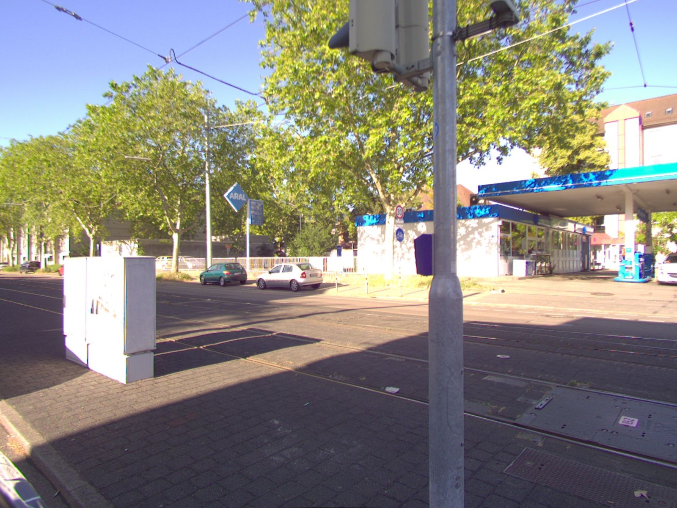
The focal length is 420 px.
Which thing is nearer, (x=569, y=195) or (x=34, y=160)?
(x=569, y=195)

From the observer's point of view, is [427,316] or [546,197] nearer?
[427,316]

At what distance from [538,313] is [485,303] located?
11.1 feet

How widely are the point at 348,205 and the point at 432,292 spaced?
149ft

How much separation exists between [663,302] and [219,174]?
28056 mm

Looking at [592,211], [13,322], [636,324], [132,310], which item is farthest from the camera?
[592,211]

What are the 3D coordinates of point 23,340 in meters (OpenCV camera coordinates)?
(-5.55, 1.49, 7.37)

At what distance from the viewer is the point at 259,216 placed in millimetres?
32153

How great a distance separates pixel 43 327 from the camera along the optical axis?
878 centimetres

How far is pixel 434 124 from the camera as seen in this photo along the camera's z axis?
1879 mm

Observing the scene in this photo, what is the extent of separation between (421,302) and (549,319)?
6.10m

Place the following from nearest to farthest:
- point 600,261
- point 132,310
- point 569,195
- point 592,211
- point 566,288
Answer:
point 132,310 < point 566,288 < point 569,195 < point 592,211 < point 600,261

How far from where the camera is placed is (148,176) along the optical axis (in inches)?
1406

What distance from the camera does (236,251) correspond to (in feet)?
170

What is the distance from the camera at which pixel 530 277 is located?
23518mm

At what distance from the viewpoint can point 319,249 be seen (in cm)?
3200

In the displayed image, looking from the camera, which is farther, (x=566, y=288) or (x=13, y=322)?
(x=566, y=288)

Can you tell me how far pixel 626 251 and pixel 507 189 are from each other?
34.7m

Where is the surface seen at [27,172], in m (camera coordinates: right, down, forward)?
(-29.36, -7.48, 39.37)

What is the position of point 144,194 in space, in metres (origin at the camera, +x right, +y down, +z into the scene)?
(-15.54, -4.57, 33.48)

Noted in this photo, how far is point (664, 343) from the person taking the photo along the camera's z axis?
21.8ft

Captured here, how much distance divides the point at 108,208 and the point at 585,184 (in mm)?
37069

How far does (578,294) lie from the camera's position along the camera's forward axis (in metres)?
16.5
